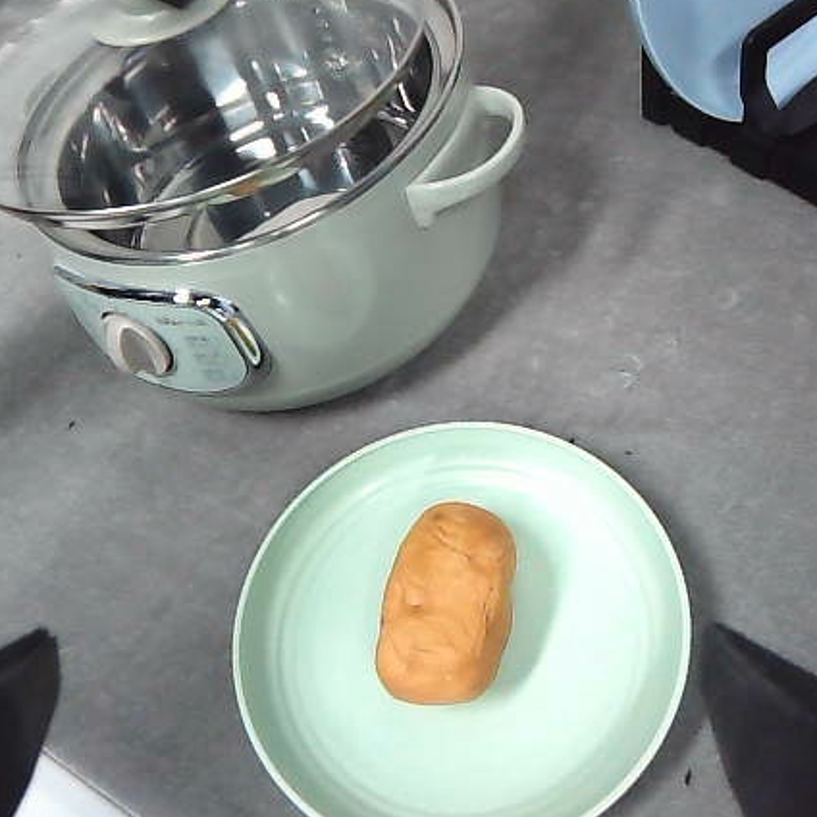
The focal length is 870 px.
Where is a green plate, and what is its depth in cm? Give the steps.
Pixel: (480, 781)
Endpoints: (234, 644), (688, 644)
Size in pixels = 688 - 234 = 454 px
True size ~ 19.5 cm
Depth = focal length * true size / size in pixels = 870 * 19.5 / 454 = 37.4 cm
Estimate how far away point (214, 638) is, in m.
0.428
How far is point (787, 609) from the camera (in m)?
0.369
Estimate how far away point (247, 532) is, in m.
0.456
